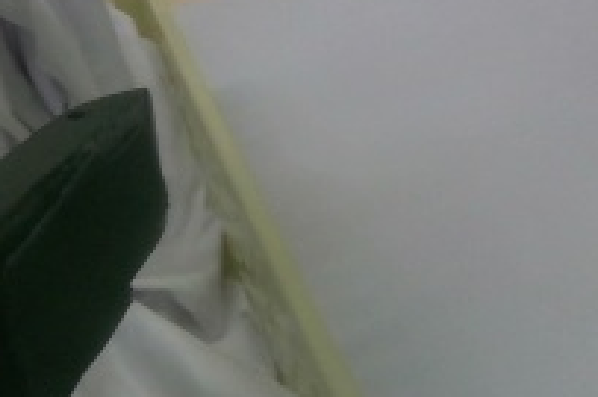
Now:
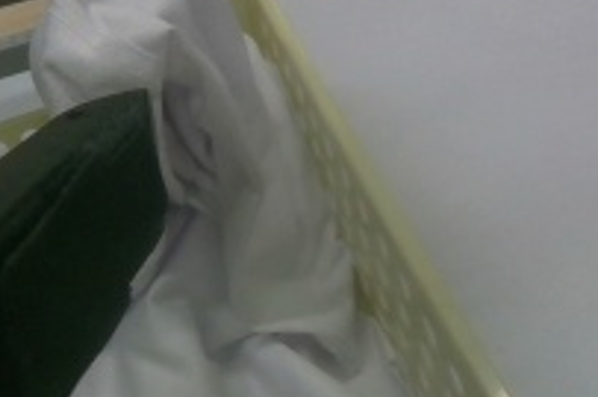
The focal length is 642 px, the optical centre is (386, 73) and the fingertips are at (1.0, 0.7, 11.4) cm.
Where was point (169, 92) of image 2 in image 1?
[16, 37]
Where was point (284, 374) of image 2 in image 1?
[136, 331]
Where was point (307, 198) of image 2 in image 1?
[175, 164]
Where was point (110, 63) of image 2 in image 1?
out of view
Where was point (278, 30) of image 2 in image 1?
[155, 11]
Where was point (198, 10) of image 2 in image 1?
out of view
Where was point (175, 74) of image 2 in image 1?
[5, 6]
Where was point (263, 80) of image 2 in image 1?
[135, 52]
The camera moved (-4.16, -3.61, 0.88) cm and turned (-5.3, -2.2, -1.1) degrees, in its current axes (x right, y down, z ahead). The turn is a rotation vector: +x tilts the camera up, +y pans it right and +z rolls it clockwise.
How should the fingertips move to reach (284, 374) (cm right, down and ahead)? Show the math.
Same point in image 1: (136, 331)
Lens distortion: small
Without the rotation = (136, 331) rotated by (5.3, 2.2, 1.1) degrees = (167, 257)
Shift in x = 167 - 284 = -117 px
Pixels from centre = 167 - 386 = -219 px
Depth = (focal length * move right - pixels from centre * move ahead) / shift = (642 * (-4.16) - (-219) * 0.88) / (-117) = (-2670.72 - (-192.72)) / (-117) = -2478 / (-117) = 21.2 cm
Right of the camera = (x - centre x) * depth / focal length = (284 - 386) * 21.2 / 642 = -3.4 cm
Down from the camera = (y - centre y) * depth / focal length = (374 - 73) * 21.2 / 642 = 9.9 cm
From the fingertips = (right, down, depth) - fingertips = (-3.4, 9.9, 21.2) - (1.0, 0.7, 11.4) = (-4.4, 9.2, 9.8) cm
Between the fingers? no
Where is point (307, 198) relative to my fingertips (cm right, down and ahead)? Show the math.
Same point in image 1: (175, 164)
Lens distortion: small
Without the rotation = (175, 164) rotated by (5.3, 2.2, 1.1) degrees = (203, 100)
Shift in x = 203 - 307 = -104 px
Pixels from centre = 203 - 386 = -183 px
Depth = (focal length * move right - pixels from centre * move ahead) / shift = (642 * (-4.16) - (-183) * 0.88) / (-104) = (-2670.72 - (-161.04)) / (-104) = -2509.68 / (-104) = 24.1 cm
Right of the camera = (x - centre x) * depth / focal length = (307 - 386) * 24.1 / 642 = -3.0 cm
Down from the camera = (y - centre y) * depth / focal length = (198 - 73) * 24.1 / 642 = 4.7 cm
From the fingertips = (right, down, depth) - fingertips = (-3.0, 4.7, 24.1) - (1.0, 0.7, 11.4) = (-4.0, 4.0, 12.7) cm
Between the fingers? no
